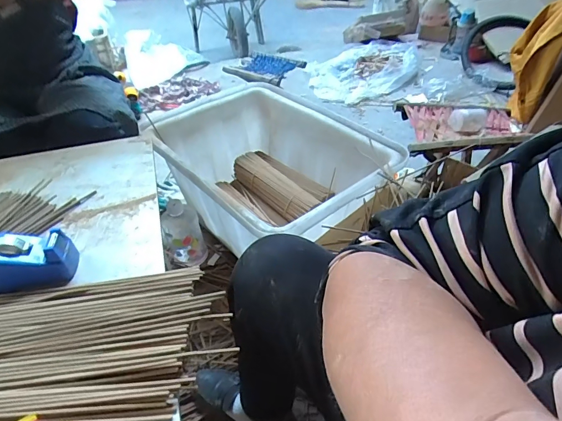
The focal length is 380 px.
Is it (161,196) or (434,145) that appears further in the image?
(161,196)

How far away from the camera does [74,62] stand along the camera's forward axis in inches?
36.20

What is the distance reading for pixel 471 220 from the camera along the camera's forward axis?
19.3 cm

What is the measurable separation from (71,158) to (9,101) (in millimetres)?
299

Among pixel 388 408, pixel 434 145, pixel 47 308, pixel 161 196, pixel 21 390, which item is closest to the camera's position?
pixel 388 408

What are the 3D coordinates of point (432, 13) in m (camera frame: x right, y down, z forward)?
(0.880, -1.146, 2.204)

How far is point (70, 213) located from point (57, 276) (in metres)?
0.13

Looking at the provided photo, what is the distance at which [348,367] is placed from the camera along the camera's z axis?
14.6 centimetres

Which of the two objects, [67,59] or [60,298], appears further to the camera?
[67,59]

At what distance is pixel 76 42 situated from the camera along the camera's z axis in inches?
38.40

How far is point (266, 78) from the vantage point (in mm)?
1516

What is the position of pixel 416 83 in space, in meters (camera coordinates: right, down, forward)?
(0.620, -0.581, 1.731)

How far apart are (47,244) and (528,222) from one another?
0.48m

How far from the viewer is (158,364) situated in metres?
0.37

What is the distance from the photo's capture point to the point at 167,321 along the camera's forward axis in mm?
408

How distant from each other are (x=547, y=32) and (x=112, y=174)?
1.35 m

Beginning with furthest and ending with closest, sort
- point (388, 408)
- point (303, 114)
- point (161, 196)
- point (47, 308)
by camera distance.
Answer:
point (161, 196), point (303, 114), point (47, 308), point (388, 408)

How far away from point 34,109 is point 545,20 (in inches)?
59.23

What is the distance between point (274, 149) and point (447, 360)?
1.13 meters

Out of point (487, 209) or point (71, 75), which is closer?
point (487, 209)

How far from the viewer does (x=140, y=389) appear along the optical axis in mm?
360

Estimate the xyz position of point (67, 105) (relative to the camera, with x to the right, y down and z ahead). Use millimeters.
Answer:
(-429, -211, 761)

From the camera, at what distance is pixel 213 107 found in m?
1.07
